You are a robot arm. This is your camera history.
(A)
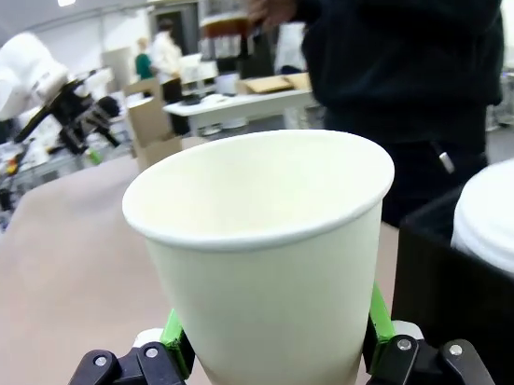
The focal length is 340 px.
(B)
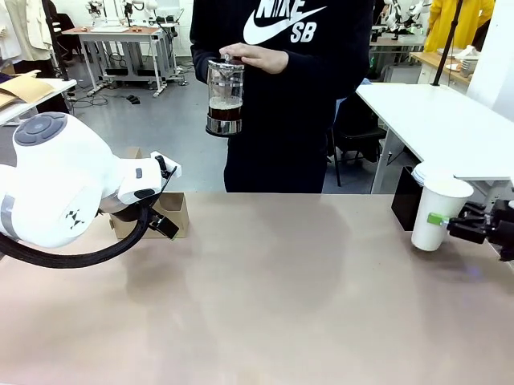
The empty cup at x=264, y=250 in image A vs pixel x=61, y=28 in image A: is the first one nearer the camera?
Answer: yep
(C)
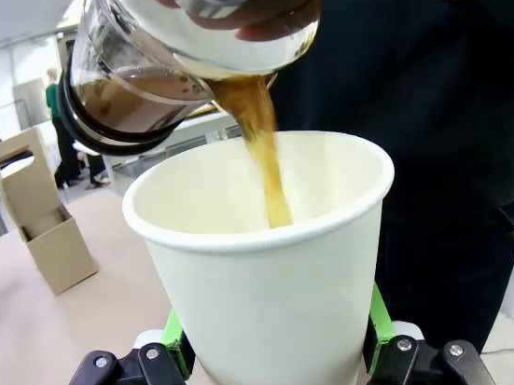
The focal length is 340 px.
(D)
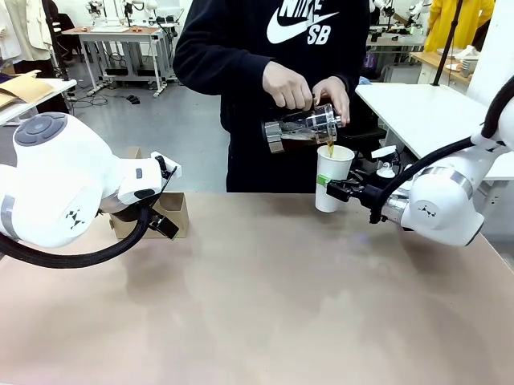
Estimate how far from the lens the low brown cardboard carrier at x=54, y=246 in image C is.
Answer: about 15.9in
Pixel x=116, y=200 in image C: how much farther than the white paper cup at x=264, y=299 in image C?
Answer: about 25.9in
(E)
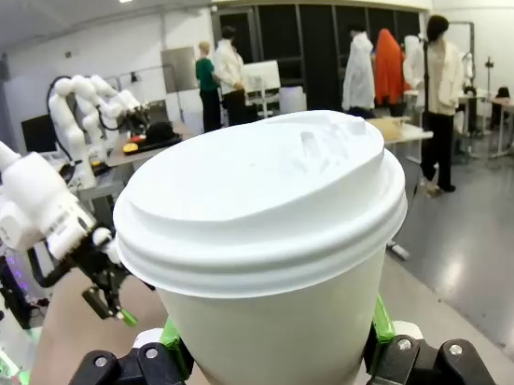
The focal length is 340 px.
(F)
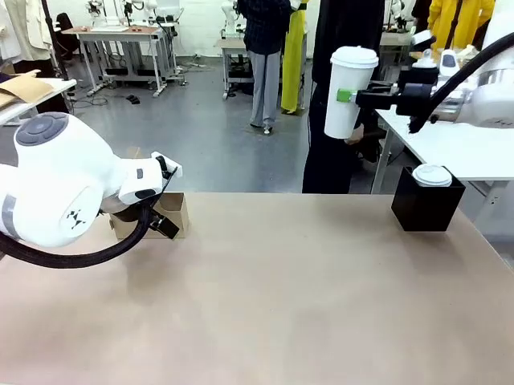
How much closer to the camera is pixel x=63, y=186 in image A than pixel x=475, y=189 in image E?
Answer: 86.6in
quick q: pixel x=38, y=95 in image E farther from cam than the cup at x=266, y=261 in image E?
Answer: yep
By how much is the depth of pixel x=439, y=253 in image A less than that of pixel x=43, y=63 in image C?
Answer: 176.3in
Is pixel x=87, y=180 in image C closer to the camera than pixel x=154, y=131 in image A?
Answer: nope
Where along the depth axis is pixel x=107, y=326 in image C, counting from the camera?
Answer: about 13.6in
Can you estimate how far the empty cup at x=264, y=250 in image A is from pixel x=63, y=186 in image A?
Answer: about 38.1in
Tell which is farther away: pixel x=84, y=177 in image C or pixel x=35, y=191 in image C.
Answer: pixel x=84, y=177 in image C
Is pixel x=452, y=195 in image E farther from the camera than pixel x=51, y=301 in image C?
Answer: yep
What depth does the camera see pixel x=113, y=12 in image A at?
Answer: about 199.7in
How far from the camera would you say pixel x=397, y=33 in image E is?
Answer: about 250.4in
